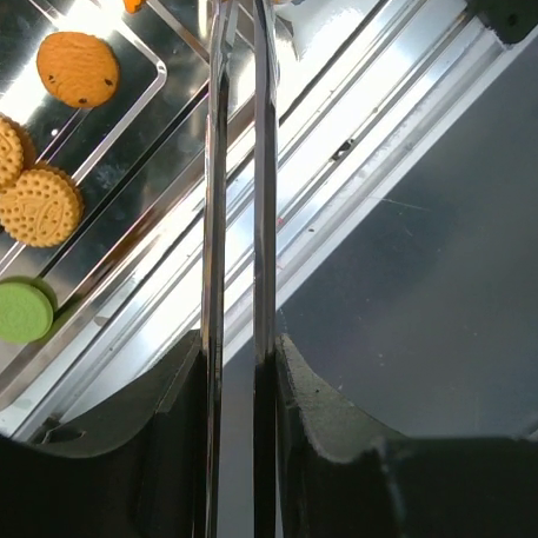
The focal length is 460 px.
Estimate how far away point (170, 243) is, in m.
0.32
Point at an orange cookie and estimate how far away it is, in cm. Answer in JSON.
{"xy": [77, 65], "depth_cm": 25.9}
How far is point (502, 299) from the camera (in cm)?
36.6
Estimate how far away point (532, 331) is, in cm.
38.3
